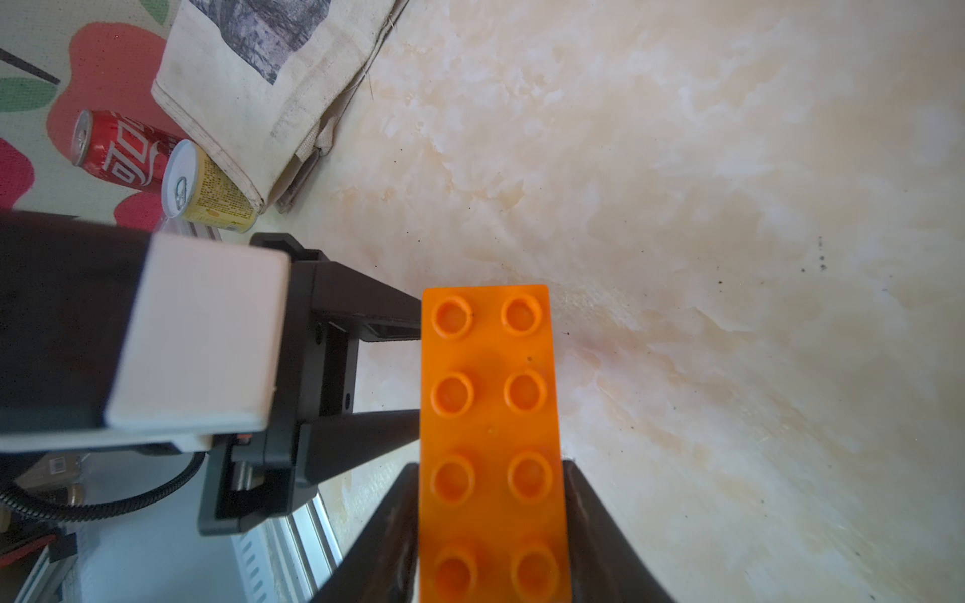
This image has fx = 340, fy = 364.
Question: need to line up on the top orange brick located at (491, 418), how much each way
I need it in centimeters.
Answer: You point straight at the top orange brick located at (491, 418) after moving 0.1 cm to the right and 2.7 cm up.

